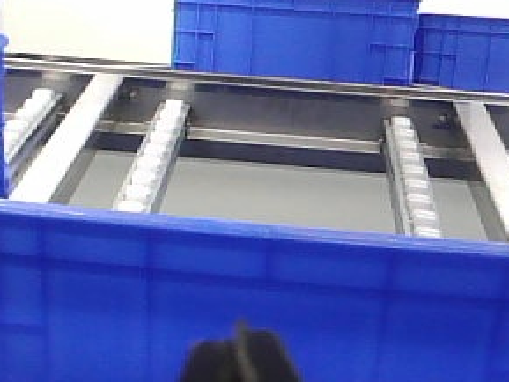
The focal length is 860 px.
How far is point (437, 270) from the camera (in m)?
0.480
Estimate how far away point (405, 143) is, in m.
1.034
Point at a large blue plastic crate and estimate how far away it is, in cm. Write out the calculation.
Position in the image: (229, 30)
Edge pixels: (175, 27), (413, 43)
Size in pixels = sqrt((413 - 175)^2 + (43 - 27)^2) = 239 px
Real size: about 39.6 cm
Depth = focal length * real size / size in pixels = 860 * 39.6 / 239 = 142.5 cm
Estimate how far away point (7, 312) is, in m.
0.522
